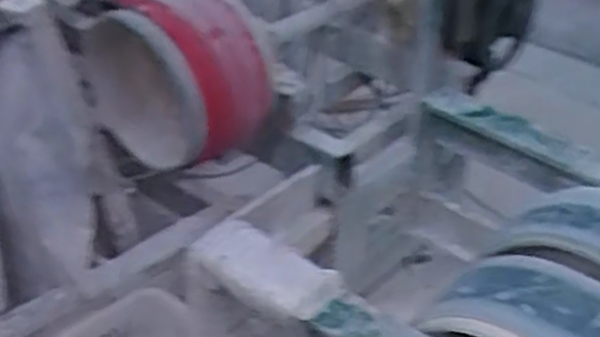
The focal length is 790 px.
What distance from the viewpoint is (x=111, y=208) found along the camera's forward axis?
1565 millimetres

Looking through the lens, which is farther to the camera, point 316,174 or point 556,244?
point 316,174

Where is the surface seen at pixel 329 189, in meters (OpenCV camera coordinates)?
(0.058, 0.041, 1.530)

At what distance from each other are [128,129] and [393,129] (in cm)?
65.9

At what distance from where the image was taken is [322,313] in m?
0.781

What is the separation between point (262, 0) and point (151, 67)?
1227mm

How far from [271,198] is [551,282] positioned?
2.732 feet

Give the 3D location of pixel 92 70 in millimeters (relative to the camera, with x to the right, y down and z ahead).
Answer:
(-365, -172, 1470)

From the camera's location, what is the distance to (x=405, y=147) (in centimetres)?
168.6

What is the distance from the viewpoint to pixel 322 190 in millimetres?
1527

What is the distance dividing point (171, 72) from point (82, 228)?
0.348m

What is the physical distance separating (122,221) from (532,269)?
93.6cm

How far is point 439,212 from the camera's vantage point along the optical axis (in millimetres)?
1339

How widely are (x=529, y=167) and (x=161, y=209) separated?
3.639 ft

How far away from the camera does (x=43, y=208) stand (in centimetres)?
145.3

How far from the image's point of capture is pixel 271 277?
823 millimetres

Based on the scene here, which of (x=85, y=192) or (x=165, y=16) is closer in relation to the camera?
(x=165, y=16)

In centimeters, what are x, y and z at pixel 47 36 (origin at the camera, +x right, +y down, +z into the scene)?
(-41.7, -21.8, 138.8)

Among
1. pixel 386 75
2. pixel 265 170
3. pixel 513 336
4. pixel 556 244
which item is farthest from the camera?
pixel 386 75

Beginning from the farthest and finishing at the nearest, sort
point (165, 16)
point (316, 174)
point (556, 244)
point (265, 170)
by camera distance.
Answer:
point (265, 170)
point (316, 174)
point (165, 16)
point (556, 244)

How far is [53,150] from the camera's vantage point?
135.6 centimetres

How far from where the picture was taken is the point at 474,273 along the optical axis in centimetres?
85.9

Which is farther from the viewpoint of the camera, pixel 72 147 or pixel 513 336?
pixel 72 147
